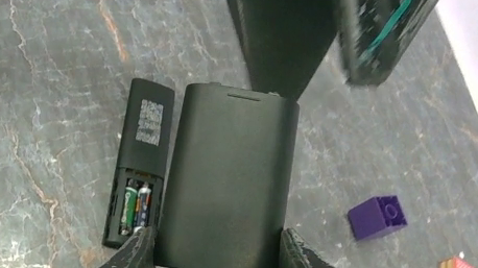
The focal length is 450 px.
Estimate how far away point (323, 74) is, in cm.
53.1
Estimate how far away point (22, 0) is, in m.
0.384
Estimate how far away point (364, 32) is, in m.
0.132
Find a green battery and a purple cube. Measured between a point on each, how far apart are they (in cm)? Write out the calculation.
Green battery: pixel (132, 194), depth ≈ 34.0 cm
Purple cube: pixel (377, 218), depth ≈ 41.5 cm
Difference in the image plane ≈ 21.2 cm
Depth difference = 41.5 − 34.0 = 7.5 cm
Distance = √(difference in the image plane² + depth difference²) = √(21.2² + 7.5²) = 22.5 cm
